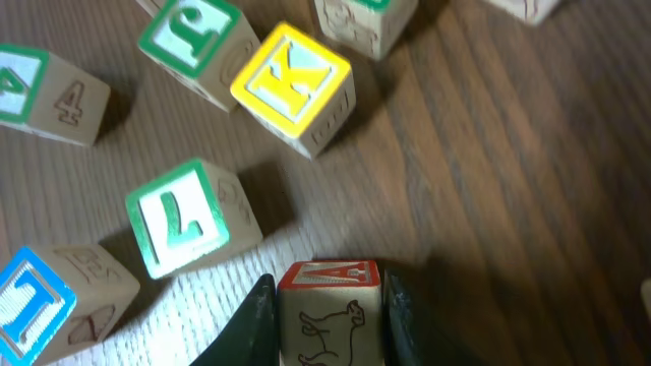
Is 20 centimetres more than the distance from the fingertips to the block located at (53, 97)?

Yes

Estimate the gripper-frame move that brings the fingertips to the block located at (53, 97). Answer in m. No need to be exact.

Left 0.11 metres, then up 0.05 metres, then forward 0.06 metres

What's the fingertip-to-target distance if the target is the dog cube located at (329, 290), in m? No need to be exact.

About 0.01 metres

